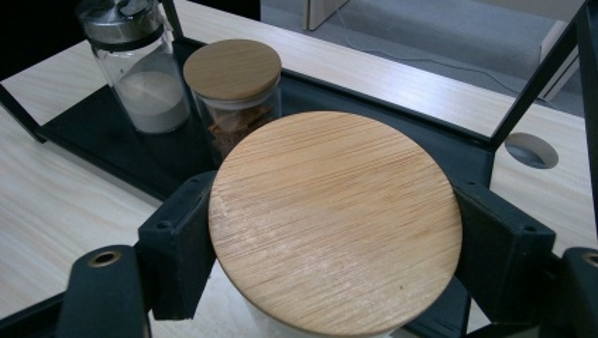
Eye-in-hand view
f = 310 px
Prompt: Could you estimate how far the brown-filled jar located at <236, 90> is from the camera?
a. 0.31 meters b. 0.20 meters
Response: b. 0.20 meters

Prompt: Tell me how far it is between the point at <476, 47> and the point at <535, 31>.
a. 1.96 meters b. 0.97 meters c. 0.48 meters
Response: c. 0.48 meters

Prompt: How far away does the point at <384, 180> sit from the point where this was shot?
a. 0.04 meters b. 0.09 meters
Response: b. 0.09 meters

